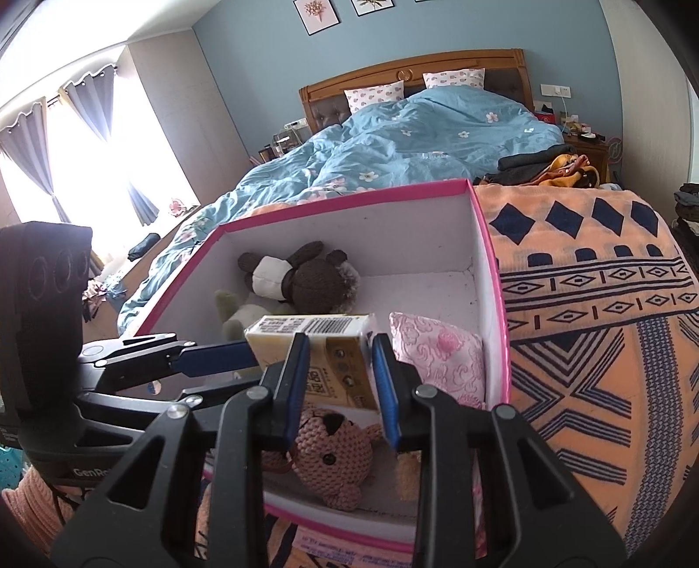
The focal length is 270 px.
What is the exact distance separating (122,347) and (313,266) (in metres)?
0.192

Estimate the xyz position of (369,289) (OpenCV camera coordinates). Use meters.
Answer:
(0.033, 0.016, 0.295)

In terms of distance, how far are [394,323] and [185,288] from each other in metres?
0.233

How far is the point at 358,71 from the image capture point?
159.9cm

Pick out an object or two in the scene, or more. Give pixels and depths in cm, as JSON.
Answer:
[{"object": "pink knitted bear", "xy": [337, 455], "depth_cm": 13.1}, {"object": "rumpled blue duvet", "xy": [415, 140], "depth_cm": 102.5}, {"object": "small pink cushion", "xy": [437, 363], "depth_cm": 13.7}, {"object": "tissue pack", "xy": [337, 372], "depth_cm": 12.6}]

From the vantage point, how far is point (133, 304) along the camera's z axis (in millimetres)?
860

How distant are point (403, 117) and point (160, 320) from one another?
1.412 m

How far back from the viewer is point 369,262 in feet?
0.958

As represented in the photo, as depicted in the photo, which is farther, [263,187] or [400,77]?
[400,77]

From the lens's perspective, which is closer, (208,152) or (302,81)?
(302,81)

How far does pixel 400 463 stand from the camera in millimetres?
129

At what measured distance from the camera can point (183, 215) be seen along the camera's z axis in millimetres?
2155

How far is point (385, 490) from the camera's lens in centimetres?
13.9

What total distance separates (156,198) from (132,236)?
0.424 m

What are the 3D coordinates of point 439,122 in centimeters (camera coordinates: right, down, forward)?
(52.1, -78.9, 116.8)

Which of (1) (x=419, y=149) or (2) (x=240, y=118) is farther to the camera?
(2) (x=240, y=118)

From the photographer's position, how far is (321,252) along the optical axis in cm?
29.6

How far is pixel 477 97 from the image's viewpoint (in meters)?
1.111
